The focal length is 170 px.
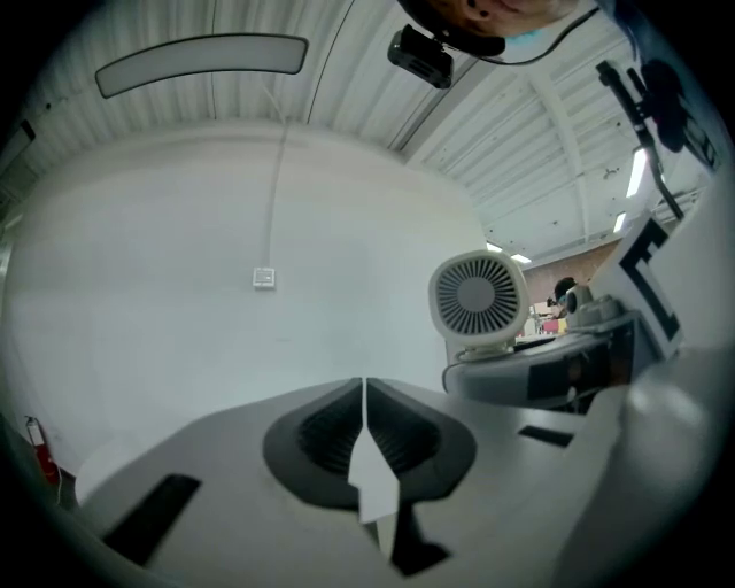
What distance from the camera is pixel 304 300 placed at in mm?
730

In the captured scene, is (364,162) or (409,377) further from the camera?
(364,162)

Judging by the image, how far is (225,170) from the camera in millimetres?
643

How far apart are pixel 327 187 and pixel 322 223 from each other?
0.830 ft

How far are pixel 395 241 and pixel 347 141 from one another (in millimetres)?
877

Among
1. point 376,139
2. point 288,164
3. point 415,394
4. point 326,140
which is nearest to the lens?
point 415,394

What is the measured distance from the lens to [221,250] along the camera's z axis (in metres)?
0.604

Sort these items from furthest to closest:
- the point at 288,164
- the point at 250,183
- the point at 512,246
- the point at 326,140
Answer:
the point at 512,246, the point at 326,140, the point at 288,164, the point at 250,183

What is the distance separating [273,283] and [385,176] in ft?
3.478

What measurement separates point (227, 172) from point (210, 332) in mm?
809

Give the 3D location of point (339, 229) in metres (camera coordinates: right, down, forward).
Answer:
(-0.151, -0.344, 0.868)

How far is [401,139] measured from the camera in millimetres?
1159

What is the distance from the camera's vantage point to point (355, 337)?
2.610 ft

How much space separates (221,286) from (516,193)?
3126 mm

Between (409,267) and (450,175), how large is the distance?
55.08 inches

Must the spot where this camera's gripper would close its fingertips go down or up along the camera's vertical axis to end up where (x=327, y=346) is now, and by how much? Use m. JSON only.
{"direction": "down", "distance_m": 0.174}

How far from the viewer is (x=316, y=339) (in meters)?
0.717

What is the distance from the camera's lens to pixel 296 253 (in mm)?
749

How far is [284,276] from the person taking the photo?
0.708 meters

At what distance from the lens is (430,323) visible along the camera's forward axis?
101.1cm

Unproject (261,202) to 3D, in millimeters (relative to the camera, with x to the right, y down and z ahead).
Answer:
(-523, -451, 711)

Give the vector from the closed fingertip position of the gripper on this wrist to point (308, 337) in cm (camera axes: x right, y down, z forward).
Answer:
(-26.3, 12.8, 59.6)

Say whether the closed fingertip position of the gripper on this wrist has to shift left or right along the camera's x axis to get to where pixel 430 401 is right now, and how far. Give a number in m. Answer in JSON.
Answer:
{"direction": "right", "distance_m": 0.020}

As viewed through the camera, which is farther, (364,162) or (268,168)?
(364,162)

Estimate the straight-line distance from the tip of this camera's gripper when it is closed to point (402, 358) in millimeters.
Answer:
840

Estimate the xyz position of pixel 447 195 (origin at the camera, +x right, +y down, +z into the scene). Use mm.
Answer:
(747, -936, 1424)
